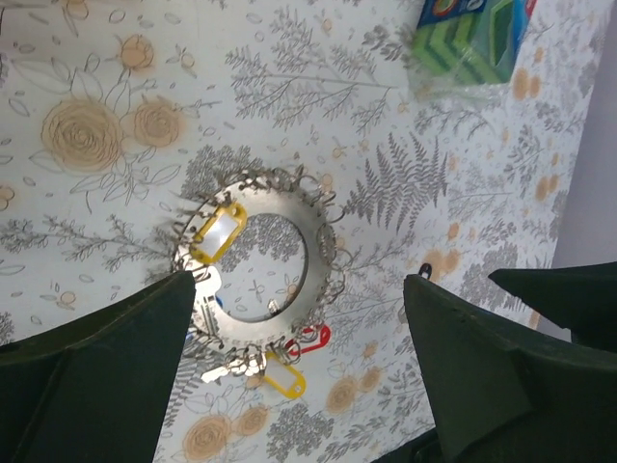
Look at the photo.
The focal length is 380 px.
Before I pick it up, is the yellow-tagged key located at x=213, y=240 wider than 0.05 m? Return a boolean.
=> false
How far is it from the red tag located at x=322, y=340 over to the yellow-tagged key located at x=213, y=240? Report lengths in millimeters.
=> about 154 mm
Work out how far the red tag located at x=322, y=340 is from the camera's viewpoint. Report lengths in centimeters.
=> about 35.1 cm
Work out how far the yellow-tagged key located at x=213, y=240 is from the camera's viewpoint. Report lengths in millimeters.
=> about 258 mm
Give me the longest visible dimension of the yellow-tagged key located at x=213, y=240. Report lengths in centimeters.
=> about 4.9 cm
